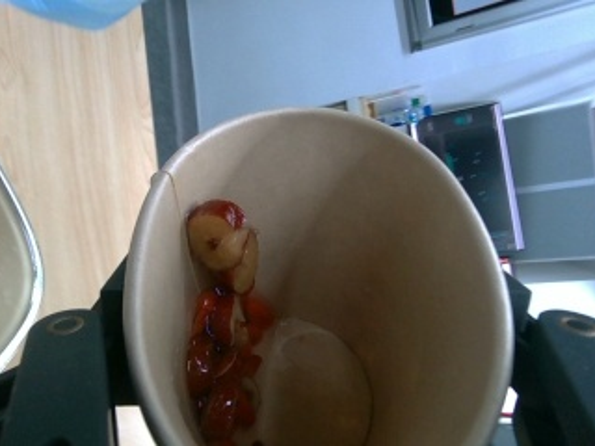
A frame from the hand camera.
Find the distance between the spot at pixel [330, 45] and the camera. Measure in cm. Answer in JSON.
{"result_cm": 144.9}
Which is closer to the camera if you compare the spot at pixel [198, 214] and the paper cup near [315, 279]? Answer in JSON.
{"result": "spot at pixel [198, 214]"}
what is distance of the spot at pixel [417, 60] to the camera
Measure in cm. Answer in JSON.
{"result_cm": 137.0}
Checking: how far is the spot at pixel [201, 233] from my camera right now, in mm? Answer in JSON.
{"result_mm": 94}
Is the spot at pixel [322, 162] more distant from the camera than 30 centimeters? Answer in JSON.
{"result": false}
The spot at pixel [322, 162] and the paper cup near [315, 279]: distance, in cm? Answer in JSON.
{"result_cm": 4.9}
